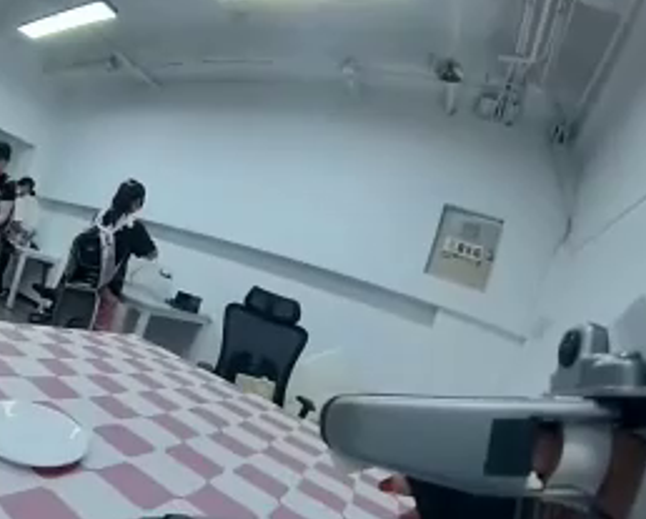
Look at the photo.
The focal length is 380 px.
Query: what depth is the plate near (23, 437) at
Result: 0.30 metres
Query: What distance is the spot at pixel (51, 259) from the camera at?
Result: 3.48 metres
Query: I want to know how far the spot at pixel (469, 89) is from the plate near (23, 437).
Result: 3.57 metres
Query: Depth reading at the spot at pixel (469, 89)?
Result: 3.15 metres
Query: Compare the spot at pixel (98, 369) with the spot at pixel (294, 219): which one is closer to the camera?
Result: the spot at pixel (98, 369)
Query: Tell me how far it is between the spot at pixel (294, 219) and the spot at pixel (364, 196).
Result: 0.60 metres
